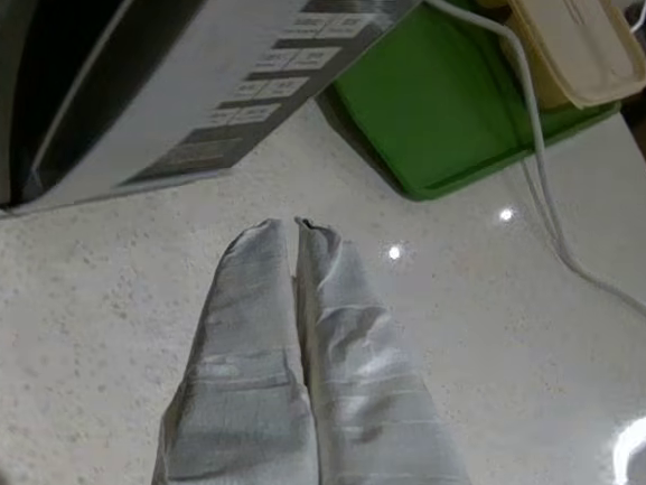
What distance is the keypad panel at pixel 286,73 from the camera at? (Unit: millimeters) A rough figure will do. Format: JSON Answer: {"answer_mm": 270}
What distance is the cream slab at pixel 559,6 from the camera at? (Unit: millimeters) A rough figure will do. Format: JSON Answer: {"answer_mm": 576}
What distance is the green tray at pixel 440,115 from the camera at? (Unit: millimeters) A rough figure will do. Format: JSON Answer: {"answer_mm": 505}
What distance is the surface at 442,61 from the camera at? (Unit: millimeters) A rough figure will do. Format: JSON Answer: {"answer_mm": 528}
